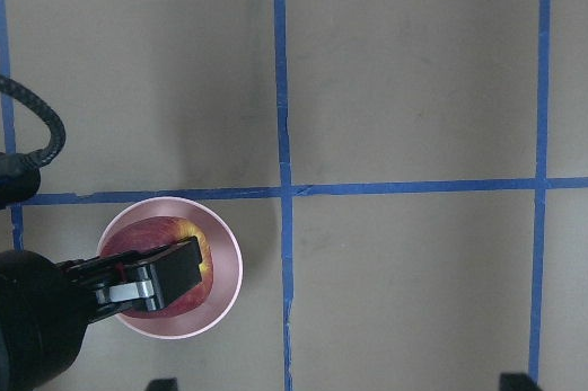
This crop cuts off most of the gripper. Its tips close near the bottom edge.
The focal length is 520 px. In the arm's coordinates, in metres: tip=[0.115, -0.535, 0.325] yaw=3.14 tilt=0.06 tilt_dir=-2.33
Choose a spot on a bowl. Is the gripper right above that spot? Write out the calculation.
Bowl: pixel (225, 266)
Going straight down, the gripper lands at: (298, 242)
Gap right in the image ≈ -0.065 m
Gap up in the image ≈ -0.015 m
Image right, in the arm's axes = (cos(yaw), sin(yaw)) = (cos(3.14), sin(3.14)) = (-1.000, 0.002)
Image up, in the arm's axes = (-sin(yaw), cos(yaw)) = (-0.002, -1.000)
Move = gap right · image right + gap up · image up = -0.065 · (-1.000, 0.002) + (-0.015) · (-0.002, -1.000) = (0.065, 0.015) m
New position = tip + move = (0.115, -0.535) + (0.065, 0.015) = (0.180, -0.520) m
Distance to move = √(0.065² + 0.015²) = 0.067 m
Lined up (within 0.02 m)? 0.067 ≥ 0.02, so no
